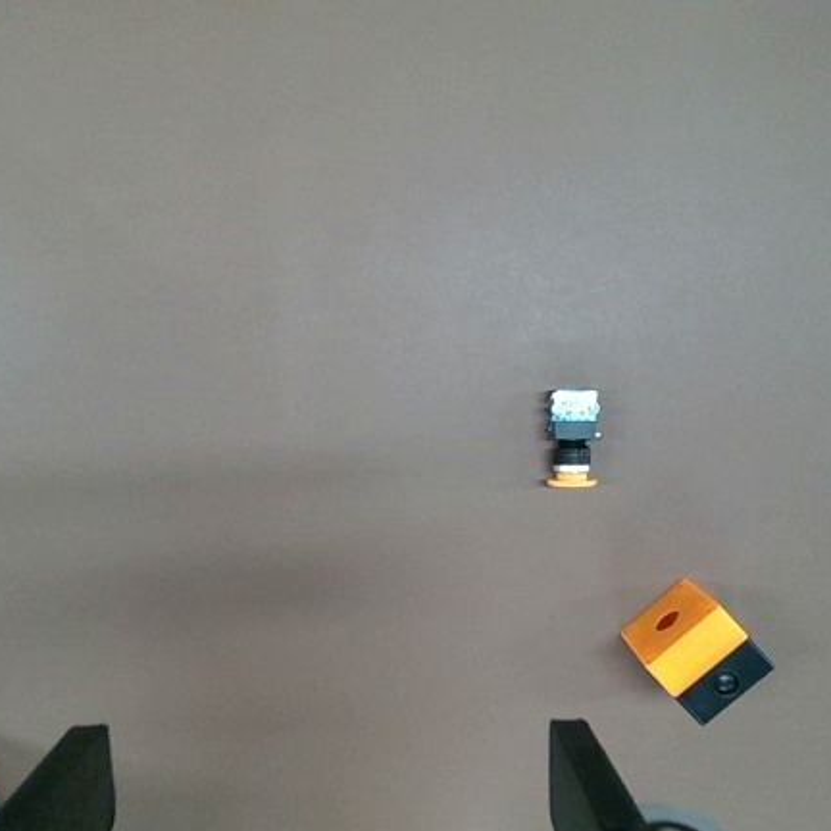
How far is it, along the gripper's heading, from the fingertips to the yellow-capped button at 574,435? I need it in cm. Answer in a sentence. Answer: The yellow-capped button at 574,435 lies ahead of the gripper tips, along the gripper axis, by 41.7 cm.
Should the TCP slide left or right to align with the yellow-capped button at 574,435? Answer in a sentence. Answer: Measured against the claw, the yellow-capped button at 574,435 lies right.
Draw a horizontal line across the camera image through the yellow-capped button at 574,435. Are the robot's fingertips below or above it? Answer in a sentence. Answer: In the camera image, the robot's fingertips are below the yellow-capped button at 574,435.
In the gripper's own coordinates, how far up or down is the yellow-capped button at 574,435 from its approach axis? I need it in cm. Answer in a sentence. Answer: The up/down offset of the yellow-capped button at 574,435 from the tool axis, in the end effector's frame, is 3.4 cm up.
